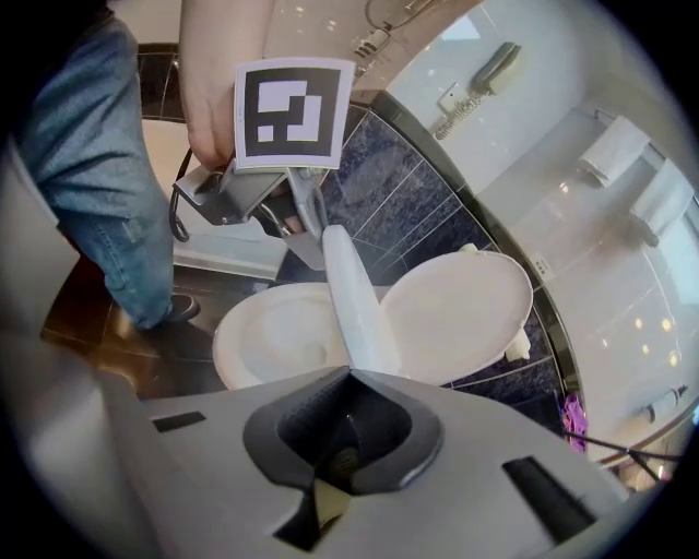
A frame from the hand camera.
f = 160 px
**So how far away from us is the lid at (459, 318) in this picture? I need it in millimeters. Digits only.**
409

**Work out how far the lid at (459, 318) is from the spot at (416, 235). I need it in millimeters. Digits only.**
481

**The spot at (416, 235) or the spot at (468, 164), which one's closer?**
spot at (468, 164)

